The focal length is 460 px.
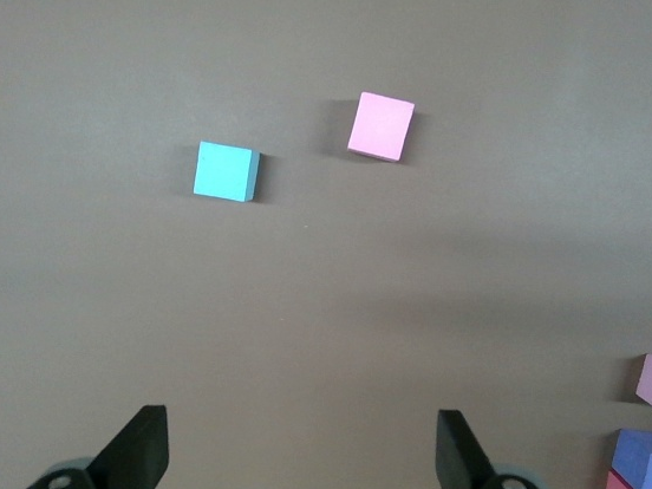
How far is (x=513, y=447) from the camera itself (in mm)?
624

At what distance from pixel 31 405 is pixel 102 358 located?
12.7 cm

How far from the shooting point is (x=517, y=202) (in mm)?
579

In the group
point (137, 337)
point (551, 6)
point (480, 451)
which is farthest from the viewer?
point (137, 337)

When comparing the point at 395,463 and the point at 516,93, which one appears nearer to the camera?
the point at 516,93

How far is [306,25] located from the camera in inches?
21.90

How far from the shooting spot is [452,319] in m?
0.60

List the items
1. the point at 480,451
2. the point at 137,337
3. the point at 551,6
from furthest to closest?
the point at 137,337, the point at 551,6, the point at 480,451

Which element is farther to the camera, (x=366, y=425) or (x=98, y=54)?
(x=366, y=425)

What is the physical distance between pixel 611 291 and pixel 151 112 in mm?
633

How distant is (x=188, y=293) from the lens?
0.60m

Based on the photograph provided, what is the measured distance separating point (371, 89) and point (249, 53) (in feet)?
0.50

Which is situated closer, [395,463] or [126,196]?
[126,196]

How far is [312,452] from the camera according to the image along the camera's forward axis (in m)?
0.63

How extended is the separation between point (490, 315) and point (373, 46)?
372 millimetres

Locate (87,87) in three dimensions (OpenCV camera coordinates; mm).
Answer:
(-294, -193, 572)

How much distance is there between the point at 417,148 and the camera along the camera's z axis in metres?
0.57

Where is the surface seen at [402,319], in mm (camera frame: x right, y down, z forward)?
(101, 100, 602)

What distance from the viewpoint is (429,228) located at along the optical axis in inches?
23.04

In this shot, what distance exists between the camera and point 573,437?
2.037 ft

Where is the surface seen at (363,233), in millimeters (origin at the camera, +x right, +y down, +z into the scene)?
(48, -14, 588)

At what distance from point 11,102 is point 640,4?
774 millimetres

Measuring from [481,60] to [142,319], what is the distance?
0.54m
